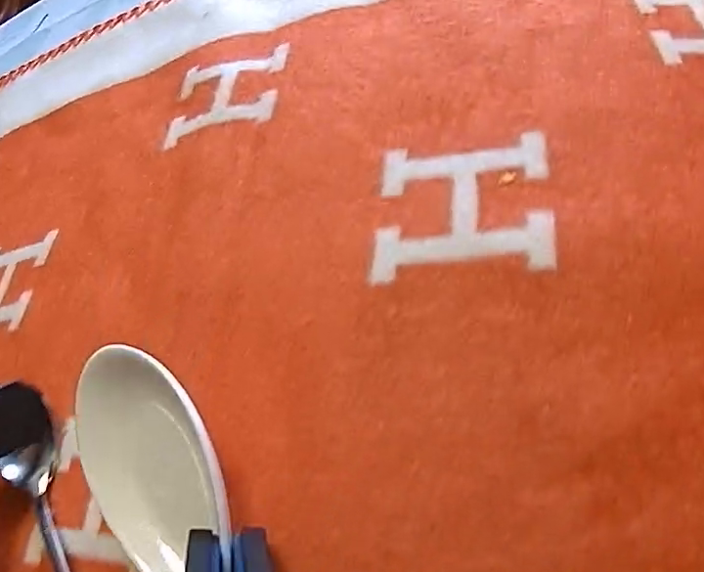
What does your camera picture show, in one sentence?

It shows an off-white spoon and a metal spoon at the lower left of an orange cloth patterned with pale H shapes, with the tips of the gripper at the bottom edge.

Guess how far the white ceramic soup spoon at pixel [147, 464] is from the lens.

12.5 centimeters

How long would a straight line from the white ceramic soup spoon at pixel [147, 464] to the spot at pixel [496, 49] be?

16.0 centimeters

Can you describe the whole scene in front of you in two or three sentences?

An orange cloth with a repeating pale H-shaped pattern fills most of the view, with a whitish border and a strip of light blue with red stitching at the top left. At the lower left, a glossy off-white spoon-shaped utensil lies by the dark gripper tips, and a shiny metal spoon is partly in view beside it. A tiny yellowish speck sits on one of the pale H shapes.

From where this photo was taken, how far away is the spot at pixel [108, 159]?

22.4 centimeters

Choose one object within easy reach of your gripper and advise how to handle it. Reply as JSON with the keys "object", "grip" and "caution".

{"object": "off-white spoon", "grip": "close the jaws gently on the narrow end near the gripper, across its width", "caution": "its surface looks smooth and glossy, so hold it steadily and avoid knocking it against the metal spoon"}

